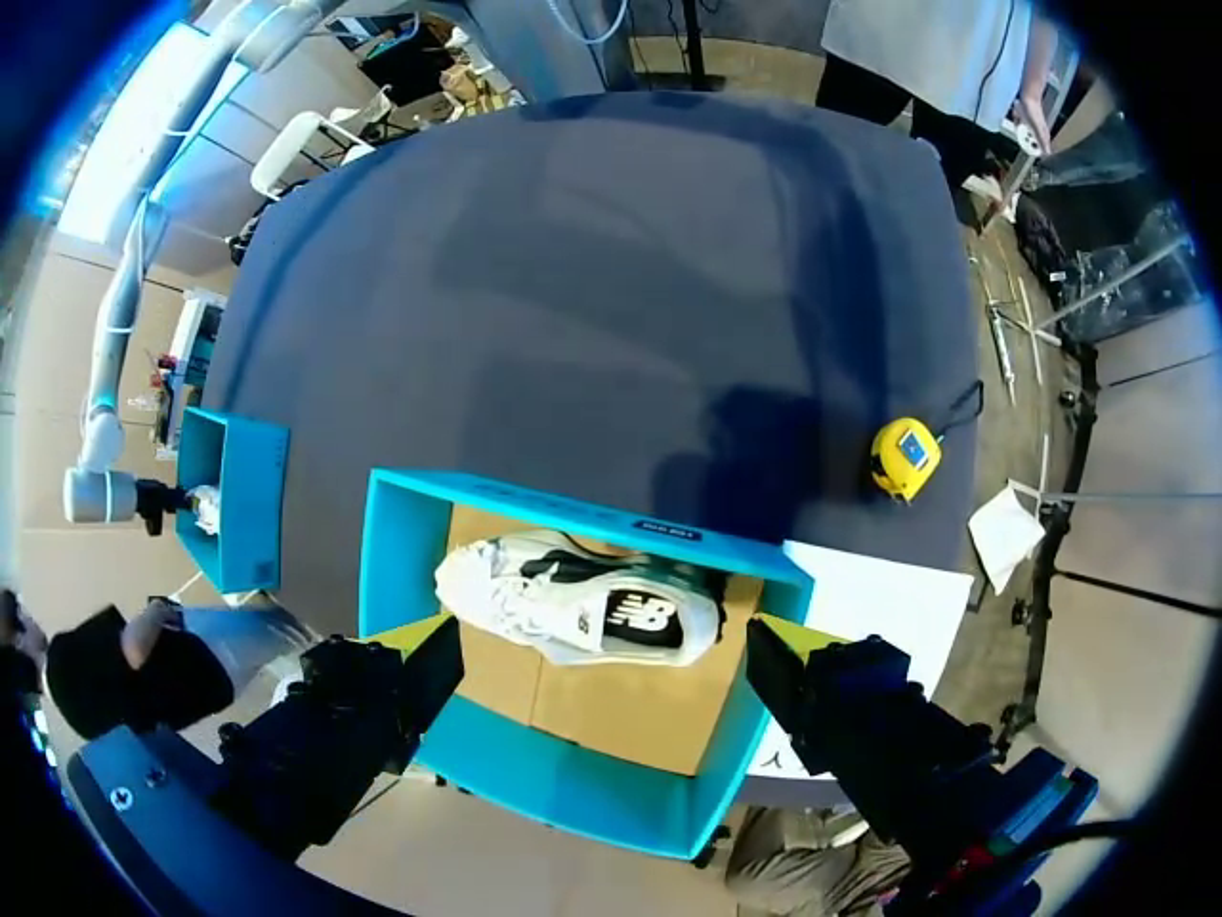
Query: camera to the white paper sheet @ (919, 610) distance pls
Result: 0.32 m.
